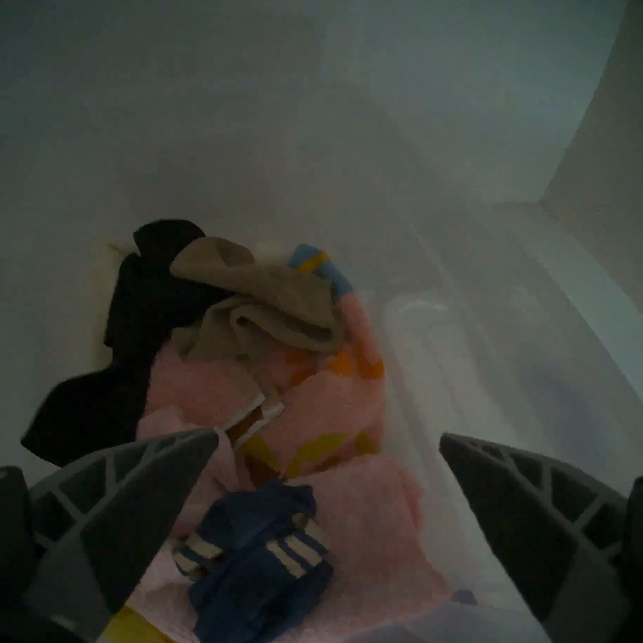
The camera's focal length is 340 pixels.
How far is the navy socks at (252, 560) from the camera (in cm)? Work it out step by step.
Physical size ~ 7.7 cm
Endpoints: (234, 492), (274, 638)
Apparent size = sqrt((274 - 234)**2 + (638 - 492)**2) = 151 px
Depth = focal length * physical size / apparent size = 340 * 7.7 / 151 = 17.3 cm
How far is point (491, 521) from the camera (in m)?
0.080
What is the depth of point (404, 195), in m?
0.559
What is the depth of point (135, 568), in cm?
6.9
